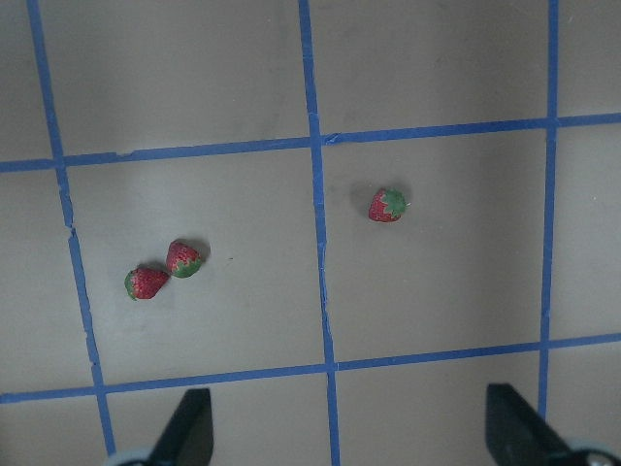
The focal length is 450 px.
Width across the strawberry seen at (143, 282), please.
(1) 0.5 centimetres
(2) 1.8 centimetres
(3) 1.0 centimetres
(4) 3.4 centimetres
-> (4) 3.4 centimetres
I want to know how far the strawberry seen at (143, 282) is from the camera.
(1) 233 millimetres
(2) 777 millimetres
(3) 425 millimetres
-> (3) 425 millimetres
